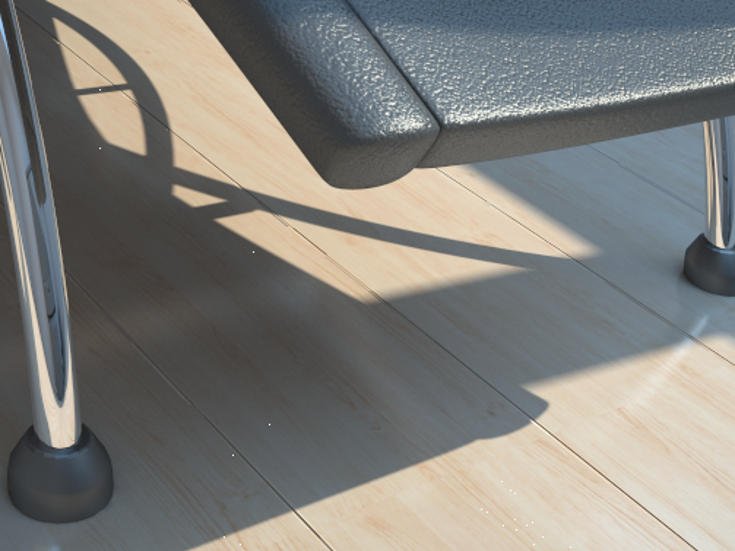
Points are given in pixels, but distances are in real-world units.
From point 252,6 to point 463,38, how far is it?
0.49ft

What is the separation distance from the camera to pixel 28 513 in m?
0.93

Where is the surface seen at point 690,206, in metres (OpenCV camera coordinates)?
(0.39, -0.08, 1.56)

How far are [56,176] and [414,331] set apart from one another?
0.44 m

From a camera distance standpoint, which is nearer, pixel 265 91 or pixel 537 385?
pixel 265 91

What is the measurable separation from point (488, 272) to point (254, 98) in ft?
1.53

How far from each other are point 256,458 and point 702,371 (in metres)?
0.46

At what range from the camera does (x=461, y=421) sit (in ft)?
3.62

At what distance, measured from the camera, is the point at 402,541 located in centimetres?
96

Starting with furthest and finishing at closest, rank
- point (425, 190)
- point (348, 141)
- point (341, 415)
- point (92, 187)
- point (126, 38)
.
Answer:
point (126, 38) > point (425, 190) > point (92, 187) > point (341, 415) > point (348, 141)

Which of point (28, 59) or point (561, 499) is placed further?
point (28, 59)

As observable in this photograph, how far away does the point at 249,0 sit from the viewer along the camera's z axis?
2.51ft

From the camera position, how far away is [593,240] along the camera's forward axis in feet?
4.73

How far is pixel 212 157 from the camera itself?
148 cm

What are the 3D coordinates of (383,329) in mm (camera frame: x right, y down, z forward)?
(15, 50, 1212)

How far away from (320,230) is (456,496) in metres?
0.43

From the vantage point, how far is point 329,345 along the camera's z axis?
1.17 m

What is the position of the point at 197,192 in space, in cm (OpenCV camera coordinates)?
(-18, -9, 140)

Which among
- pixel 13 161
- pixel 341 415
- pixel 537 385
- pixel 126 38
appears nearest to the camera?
pixel 13 161

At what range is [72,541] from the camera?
91 cm

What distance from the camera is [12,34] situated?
0.89 meters

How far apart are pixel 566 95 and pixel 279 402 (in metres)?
0.39

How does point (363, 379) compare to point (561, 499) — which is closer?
point (561, 499)
